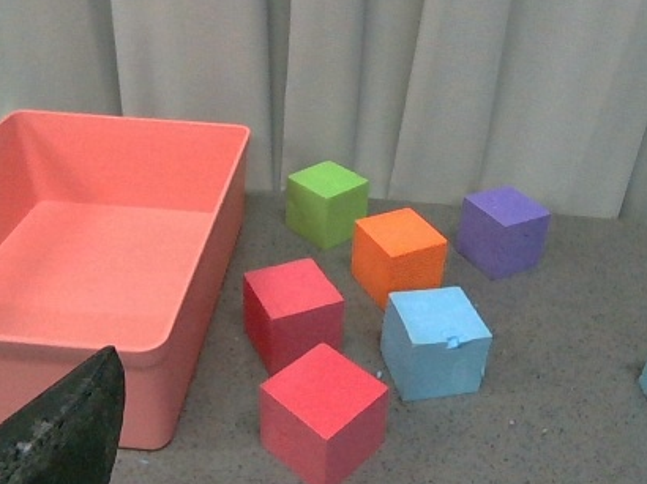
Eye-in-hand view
Q1. For alignment with the blue block near x=436, y=338, is a rightward move of the end effector required? Write 1 for yes and 0 for no.
A1. 1

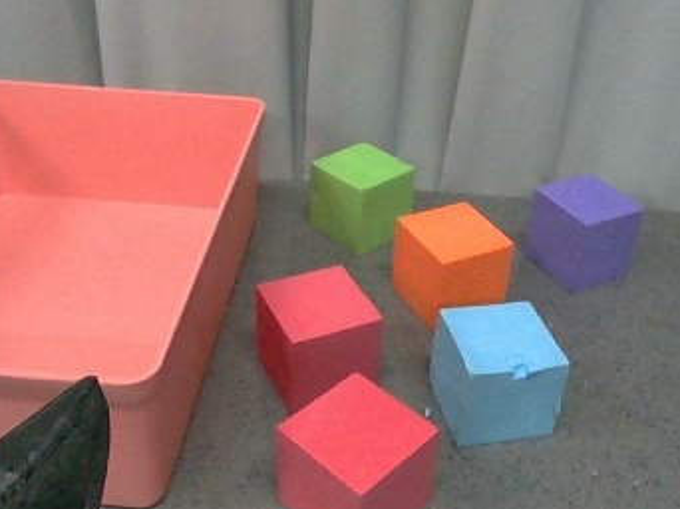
Q2. For alignment with the block near x=354, y=450, is a rightward move of the end effector required? Write 1 for yes and 0 for no.
A2. 0

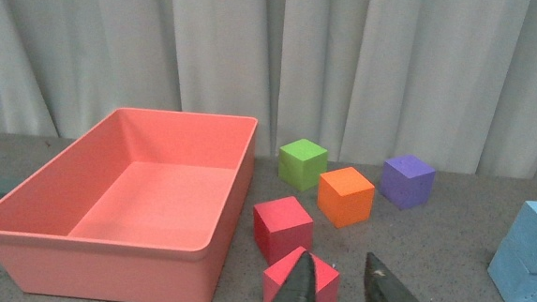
Q3. For alignment with the blue block near x=521, y=288, is a rightward move of the end effector required? Write 1 for yes and 0 for no.
A3. 1

